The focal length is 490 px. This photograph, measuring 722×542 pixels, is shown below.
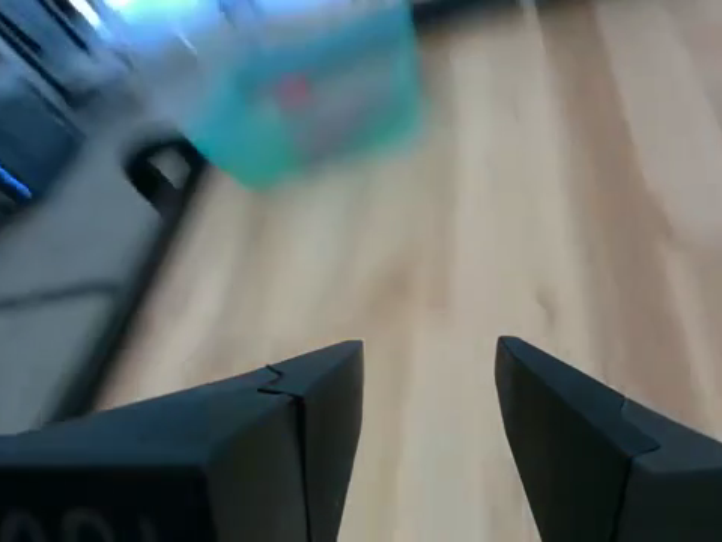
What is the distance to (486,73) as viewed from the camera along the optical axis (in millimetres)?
396

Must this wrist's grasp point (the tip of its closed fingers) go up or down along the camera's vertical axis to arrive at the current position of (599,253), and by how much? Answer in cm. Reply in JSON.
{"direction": "up", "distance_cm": 2.9}

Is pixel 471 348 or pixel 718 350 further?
pixel 471 348

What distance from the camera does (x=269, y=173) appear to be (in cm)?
41.8

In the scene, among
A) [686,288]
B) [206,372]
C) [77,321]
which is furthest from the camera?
[77,321]

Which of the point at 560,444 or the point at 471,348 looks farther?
the point at 471,348

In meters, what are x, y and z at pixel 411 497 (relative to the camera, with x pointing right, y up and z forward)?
(0.023, -0.102, 0.218)

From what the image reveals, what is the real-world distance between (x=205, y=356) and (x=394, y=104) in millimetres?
226

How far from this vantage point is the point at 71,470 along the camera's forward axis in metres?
0.036

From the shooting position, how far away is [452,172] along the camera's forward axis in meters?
0.340

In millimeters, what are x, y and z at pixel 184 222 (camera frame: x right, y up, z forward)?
(-160, 44, 451)

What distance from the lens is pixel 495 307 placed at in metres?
0.258

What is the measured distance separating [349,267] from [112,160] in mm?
3259

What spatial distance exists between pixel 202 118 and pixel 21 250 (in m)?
3.021

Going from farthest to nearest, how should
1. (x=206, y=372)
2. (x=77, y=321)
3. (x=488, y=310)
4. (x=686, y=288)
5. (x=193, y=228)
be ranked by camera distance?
(x=77, y=321) > (x=193, y=228) > (x=206, y=372) > (x=488, y=310) > (x=686, y=288)

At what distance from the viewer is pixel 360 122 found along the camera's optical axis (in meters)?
0.377

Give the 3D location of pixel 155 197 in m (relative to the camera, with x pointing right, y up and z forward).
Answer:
(-0.215, 0.077, 0.520)

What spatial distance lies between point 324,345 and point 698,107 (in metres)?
0.266

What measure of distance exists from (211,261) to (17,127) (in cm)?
339.7

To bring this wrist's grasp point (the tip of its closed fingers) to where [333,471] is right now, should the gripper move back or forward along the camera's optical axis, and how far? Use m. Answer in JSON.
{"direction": "back", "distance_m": 0.033}

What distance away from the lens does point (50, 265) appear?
101.09 inches

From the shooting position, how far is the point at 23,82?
3197mm

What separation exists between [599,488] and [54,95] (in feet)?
15.391

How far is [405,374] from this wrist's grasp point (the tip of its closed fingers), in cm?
15.3

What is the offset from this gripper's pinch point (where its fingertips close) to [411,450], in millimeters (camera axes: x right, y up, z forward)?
(9, -66, 122)

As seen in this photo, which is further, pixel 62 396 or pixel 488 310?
pixel 62 396

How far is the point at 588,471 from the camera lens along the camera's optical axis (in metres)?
0.065
